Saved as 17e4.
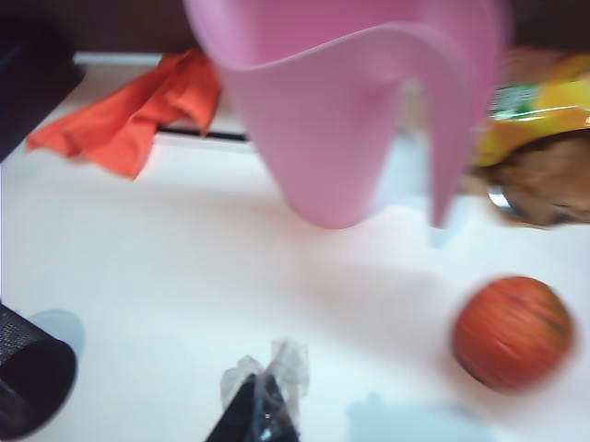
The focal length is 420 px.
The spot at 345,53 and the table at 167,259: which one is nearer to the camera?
the spot at 345,53
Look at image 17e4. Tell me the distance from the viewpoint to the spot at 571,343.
24.4 cm
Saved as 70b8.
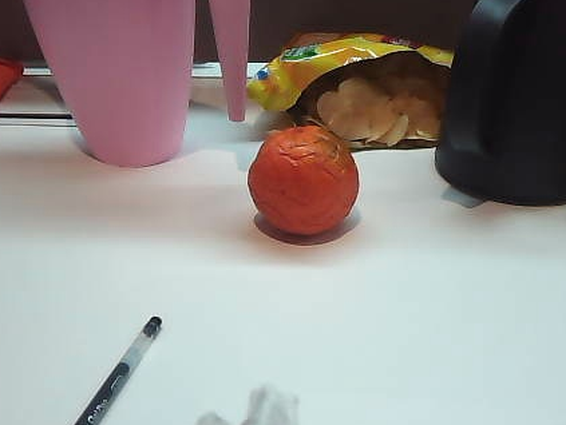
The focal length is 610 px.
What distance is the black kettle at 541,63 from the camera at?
39.4 cm
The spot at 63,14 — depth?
44.7 cm
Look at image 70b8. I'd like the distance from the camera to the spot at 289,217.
39.2 cm
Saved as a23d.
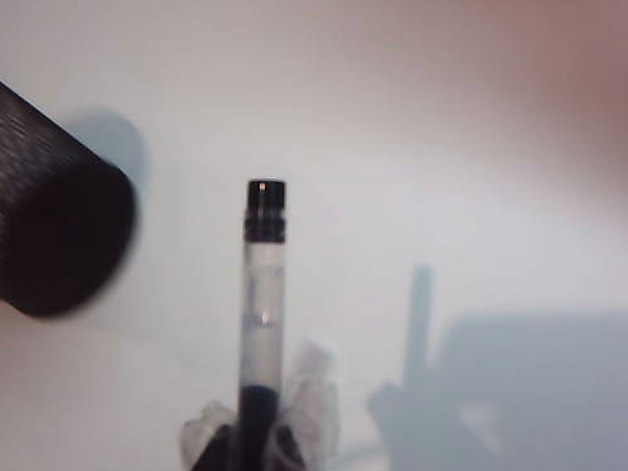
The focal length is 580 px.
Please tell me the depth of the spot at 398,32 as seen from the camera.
26.2 cm
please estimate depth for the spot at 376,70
26.0 cm
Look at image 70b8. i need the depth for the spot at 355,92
54.8 cm
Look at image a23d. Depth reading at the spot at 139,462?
23.7 cm
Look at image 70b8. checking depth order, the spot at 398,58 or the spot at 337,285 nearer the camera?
the spot at 337,285
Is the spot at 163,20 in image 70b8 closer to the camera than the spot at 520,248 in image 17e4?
no
